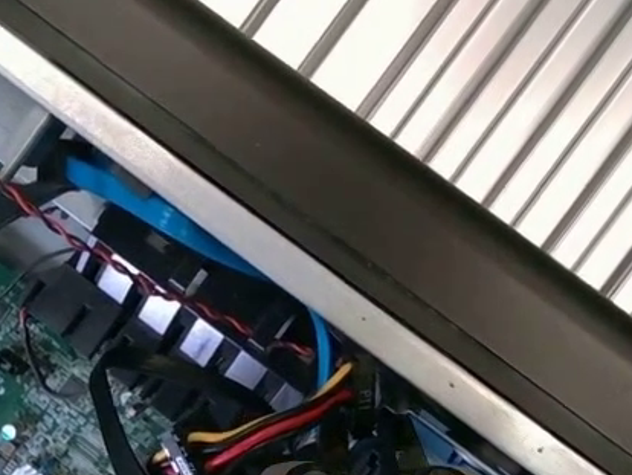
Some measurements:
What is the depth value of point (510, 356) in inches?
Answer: 6.0 inches
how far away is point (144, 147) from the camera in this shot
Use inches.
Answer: 6.4 inches
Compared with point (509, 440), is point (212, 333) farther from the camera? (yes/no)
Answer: yes
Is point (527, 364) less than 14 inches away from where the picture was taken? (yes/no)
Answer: yes
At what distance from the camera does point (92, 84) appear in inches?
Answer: 6.4 inches
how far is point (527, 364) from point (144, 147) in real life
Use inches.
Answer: 4.5 inches
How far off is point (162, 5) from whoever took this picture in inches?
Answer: 6.4 inches
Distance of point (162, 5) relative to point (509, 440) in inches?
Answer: 5.8 inches
